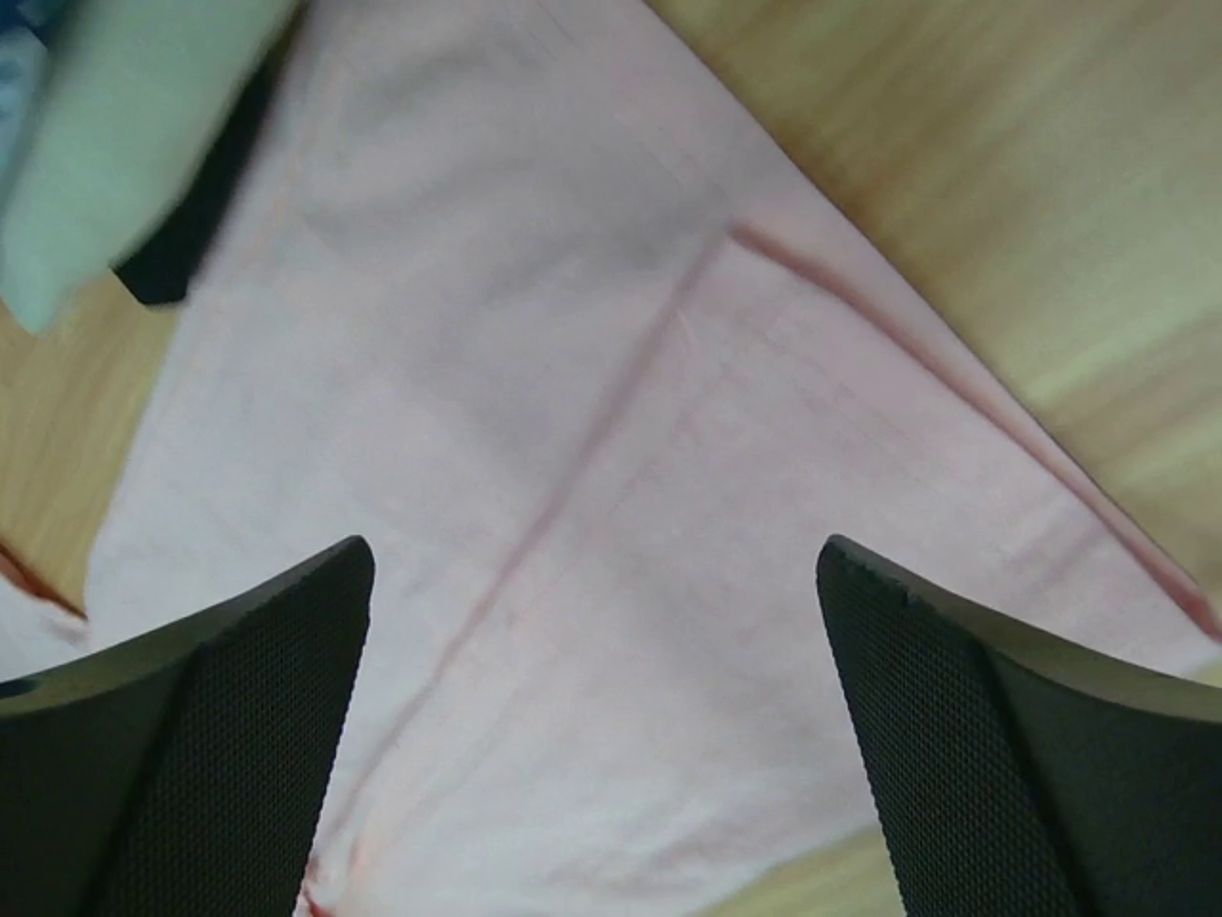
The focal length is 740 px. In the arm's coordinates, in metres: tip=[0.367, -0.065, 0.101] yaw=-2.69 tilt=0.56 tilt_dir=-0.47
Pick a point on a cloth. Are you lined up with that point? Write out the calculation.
Cloth: pixel (506, 333)
Where the gripper would land: (697, 416)
Gap right in the image: about -0.062 m
Gap up in the image: about 0.020 m
Image right, in the arm's axes = (cos(yaw), sin(yaw)) = (cos(-2.69), sin(-2.69)) = (-0.900, -0.436)
Image up, in the arm's axes = (-sin(yaw), cos(yaw)) = (0.436, -0.900)
Move = gap right * image right + gap up * image up = -0.062 * (-0.900, -0.436) + 0.020 * (0.436, -0.900) = (0.065, 0.009) m
Goal = tip + move = (0.367, -0.065) + (0.065, 0.009) = (0.432, -0.056) m
Distance to move = sqrt(0.065^2 + 0.009^2) = 0.066 m
Lined up (within 0.02 m)? 0.066 >= 0.02, so no
